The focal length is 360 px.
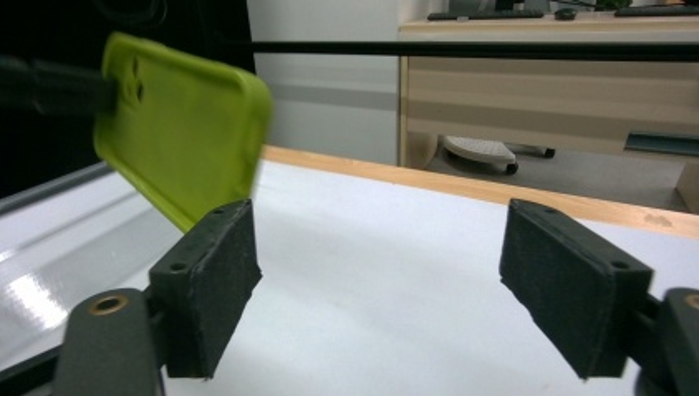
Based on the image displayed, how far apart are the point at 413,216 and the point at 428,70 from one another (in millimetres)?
1138

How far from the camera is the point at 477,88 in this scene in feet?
4.397

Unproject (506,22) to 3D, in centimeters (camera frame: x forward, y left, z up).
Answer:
(125.7, -54.9, 61.6)

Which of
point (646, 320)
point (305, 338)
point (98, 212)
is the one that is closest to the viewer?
point (646, 320)

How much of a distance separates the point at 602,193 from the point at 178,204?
6.195ft

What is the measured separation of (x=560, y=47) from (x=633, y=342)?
3.439 ft

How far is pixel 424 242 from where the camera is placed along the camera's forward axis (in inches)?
14.00

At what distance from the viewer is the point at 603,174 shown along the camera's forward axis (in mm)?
1753

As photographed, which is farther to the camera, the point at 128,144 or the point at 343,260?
the point at 343,260

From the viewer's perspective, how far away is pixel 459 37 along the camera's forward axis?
1251 mm

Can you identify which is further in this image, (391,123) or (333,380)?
(391,123)

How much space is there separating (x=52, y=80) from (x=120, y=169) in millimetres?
58

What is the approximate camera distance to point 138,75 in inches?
8.21

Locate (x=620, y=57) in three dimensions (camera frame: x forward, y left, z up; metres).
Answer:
(0.857, -0.648, 0.337)

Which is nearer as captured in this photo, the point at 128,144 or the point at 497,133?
the point at 128,144

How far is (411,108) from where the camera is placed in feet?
4.915

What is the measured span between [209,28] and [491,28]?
103.1 cm

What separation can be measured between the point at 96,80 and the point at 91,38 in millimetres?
1373

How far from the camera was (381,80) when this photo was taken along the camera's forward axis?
146.9cm

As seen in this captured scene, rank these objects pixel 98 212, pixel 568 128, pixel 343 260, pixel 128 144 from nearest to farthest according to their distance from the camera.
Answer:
pixel 128 144 < pixel 343 260 < pixel 98 212 < pixel 568 128

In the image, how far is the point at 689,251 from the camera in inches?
12.77

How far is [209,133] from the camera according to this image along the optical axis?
0.165 metres

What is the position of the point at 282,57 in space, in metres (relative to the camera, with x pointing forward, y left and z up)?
(1.630, 0.304, 0.639)
